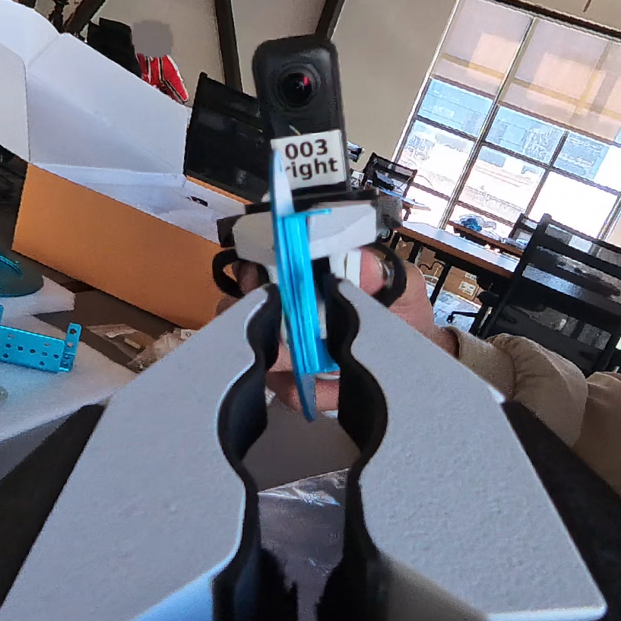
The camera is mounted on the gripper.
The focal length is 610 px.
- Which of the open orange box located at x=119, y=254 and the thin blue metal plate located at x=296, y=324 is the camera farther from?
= open orange box
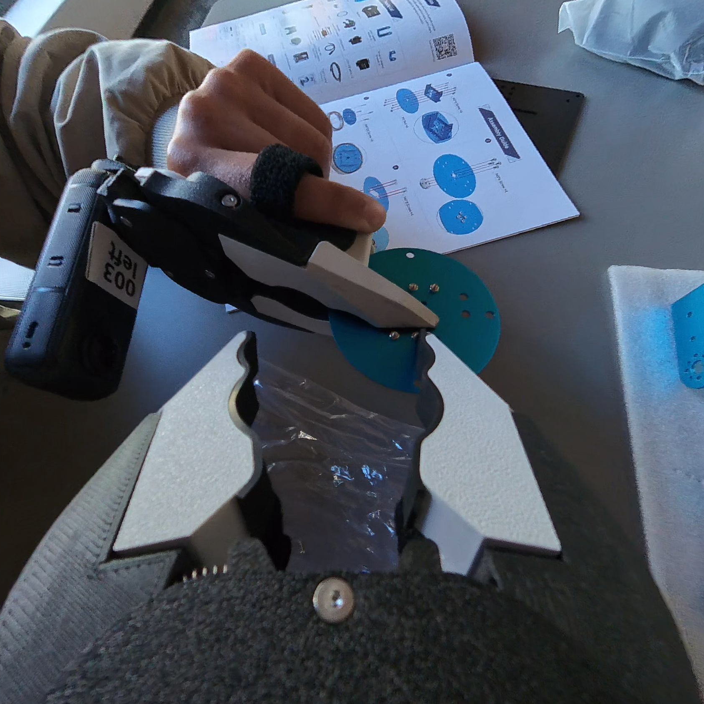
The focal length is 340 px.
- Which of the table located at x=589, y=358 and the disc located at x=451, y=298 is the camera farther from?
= table
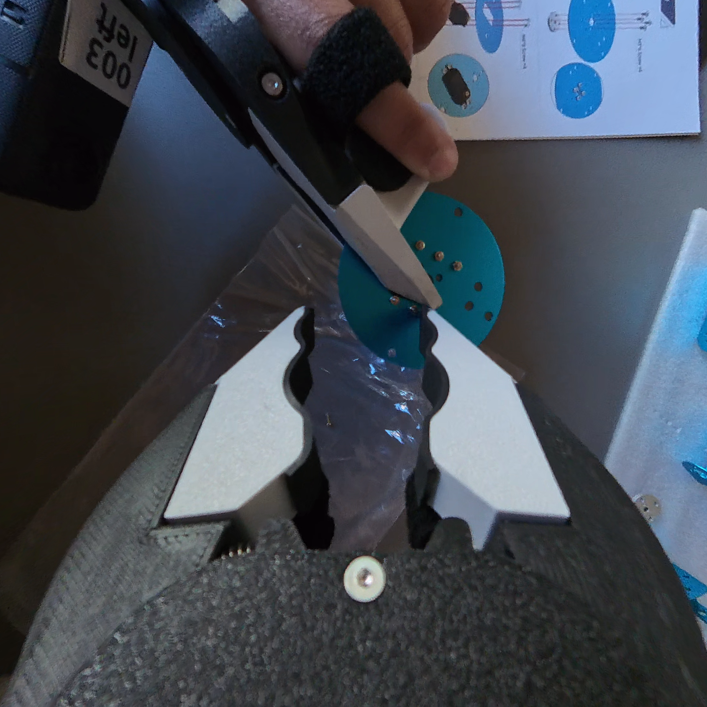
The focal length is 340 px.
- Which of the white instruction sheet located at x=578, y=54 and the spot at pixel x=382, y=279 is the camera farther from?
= white instruction sheet located at x=578, y=54
